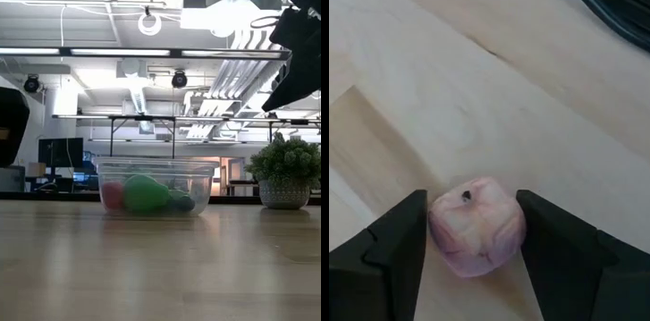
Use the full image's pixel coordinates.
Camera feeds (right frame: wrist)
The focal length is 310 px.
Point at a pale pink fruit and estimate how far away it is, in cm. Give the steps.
Pixel: (476, 228)
Opposite edges: (439, 248), (518, 202)
Span in the image = sqrt((518 - 439)^2 + (248 - 202)^2) = 91 px
Actual span ≈ 2.8 cm
Distance from the camera = focal length * actual span / span in the image = 310 * 2.8 / 91 = 9.5 cm
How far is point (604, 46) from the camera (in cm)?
13.6
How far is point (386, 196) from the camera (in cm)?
11.9
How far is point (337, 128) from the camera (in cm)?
13.1
